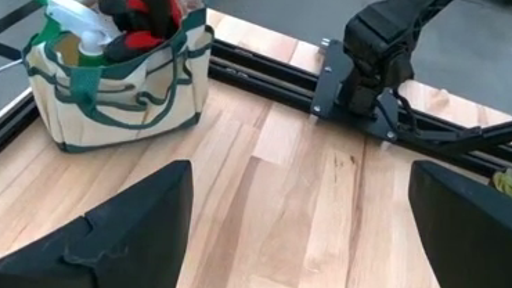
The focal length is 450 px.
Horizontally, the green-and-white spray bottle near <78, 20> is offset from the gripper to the left.
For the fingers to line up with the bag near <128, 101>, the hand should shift 5.8 inches left.
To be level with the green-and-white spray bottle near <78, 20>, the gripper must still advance 12.8 inches.
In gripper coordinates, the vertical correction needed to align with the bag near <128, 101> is 3.6 inches down.
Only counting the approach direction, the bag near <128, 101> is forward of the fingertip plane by 12.7 inches.
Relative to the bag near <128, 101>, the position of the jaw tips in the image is lower.
